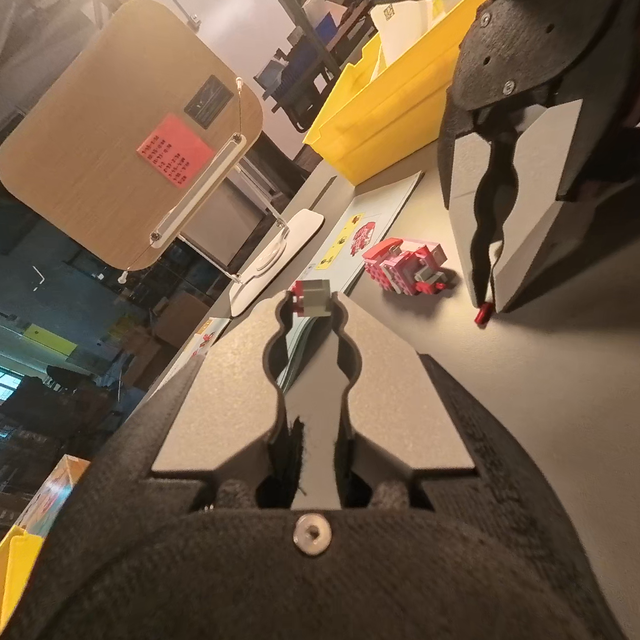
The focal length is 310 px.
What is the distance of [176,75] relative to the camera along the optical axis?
0.449m

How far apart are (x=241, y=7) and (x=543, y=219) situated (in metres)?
6.162

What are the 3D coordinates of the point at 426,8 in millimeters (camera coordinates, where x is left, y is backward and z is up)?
(-127, -376, 371)

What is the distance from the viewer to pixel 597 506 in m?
0.112

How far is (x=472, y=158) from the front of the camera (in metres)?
0.177

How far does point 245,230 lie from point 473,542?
4481 millimetres

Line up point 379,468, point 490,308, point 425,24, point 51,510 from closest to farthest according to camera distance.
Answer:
point 379,468 < point 490,308 < point 51,510 < point 425,24

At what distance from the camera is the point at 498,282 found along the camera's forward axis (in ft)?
0.568

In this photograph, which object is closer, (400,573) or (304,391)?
(400,573)

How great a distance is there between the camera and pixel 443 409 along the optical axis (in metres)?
0.077

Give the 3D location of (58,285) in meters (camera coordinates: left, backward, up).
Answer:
(3.809, -4.420, 0.489)

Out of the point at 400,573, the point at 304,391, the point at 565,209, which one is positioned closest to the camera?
the point at 400,573

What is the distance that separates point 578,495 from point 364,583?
12.2 centimetres

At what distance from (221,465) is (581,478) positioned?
13.9 cm

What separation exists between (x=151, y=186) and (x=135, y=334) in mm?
2953

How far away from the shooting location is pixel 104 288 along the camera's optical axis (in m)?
4.598

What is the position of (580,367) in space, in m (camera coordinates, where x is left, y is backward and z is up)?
(-0.120, -0.142, -0.022)

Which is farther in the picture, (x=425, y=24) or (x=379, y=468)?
(x=425, y=24)

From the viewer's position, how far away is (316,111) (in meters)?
2.772

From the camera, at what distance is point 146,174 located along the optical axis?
45.3 cm

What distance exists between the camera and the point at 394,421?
74 millimetres

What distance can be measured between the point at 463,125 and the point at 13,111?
4290mm
